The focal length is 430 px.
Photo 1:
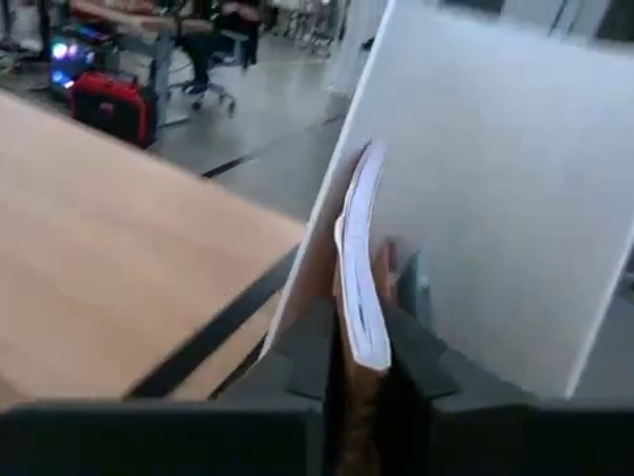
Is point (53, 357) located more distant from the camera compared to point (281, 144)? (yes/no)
no
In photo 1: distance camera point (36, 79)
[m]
2.97 m
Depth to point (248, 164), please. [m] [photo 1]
2.95 m
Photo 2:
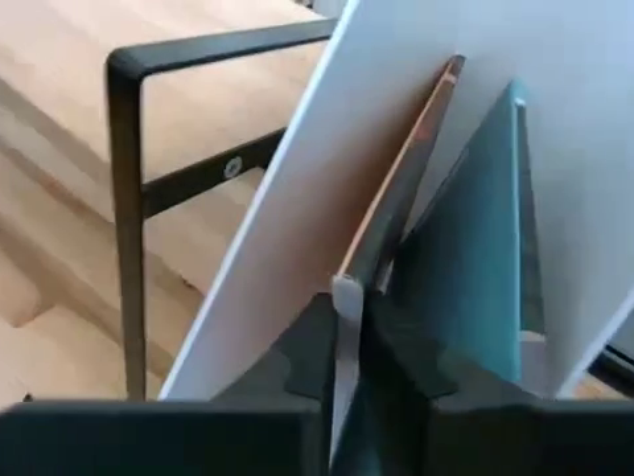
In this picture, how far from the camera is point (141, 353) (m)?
0.15 m
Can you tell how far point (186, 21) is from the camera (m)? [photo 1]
2.90 m
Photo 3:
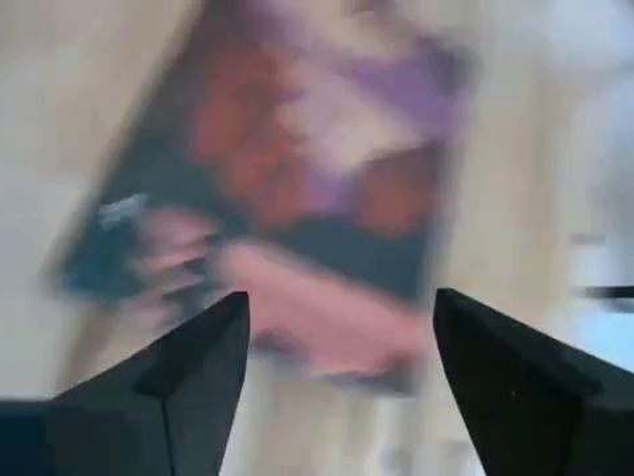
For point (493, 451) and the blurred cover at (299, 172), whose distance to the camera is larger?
the blurred cover at (299, 172)
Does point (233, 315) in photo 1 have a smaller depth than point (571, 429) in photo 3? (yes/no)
no
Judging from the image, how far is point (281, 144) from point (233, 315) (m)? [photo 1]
3.35 m
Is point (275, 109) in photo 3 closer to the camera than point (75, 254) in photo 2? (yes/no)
yes
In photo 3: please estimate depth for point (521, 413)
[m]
0.07 m
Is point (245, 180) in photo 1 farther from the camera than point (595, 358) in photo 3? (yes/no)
yes
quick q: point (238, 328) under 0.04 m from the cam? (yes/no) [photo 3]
no
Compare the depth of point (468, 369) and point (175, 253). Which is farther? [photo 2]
point (175, 253)
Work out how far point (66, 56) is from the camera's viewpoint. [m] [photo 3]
0.18 m
